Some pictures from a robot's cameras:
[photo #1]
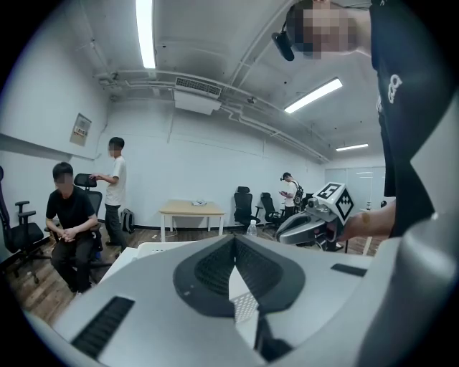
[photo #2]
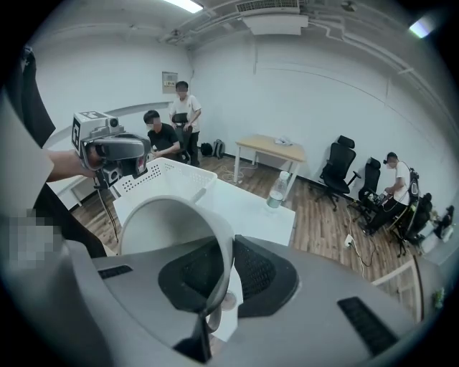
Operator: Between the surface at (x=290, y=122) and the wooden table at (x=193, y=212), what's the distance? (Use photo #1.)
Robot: About 3.99 m
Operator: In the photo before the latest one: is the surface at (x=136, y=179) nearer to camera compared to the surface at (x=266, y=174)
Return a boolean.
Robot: True
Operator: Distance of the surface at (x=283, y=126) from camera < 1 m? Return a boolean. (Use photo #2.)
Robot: False
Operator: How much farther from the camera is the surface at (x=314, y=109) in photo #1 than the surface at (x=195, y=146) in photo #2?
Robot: 0.32 m
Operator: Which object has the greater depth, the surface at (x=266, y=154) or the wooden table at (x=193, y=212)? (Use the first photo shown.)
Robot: The surface at (x=266, y=154)
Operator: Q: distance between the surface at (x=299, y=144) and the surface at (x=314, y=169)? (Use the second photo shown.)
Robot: About 0.64 m
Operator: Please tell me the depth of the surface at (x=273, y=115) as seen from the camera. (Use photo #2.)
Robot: About 1.90 m
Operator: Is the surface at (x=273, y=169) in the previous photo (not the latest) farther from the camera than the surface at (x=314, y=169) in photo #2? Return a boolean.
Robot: True
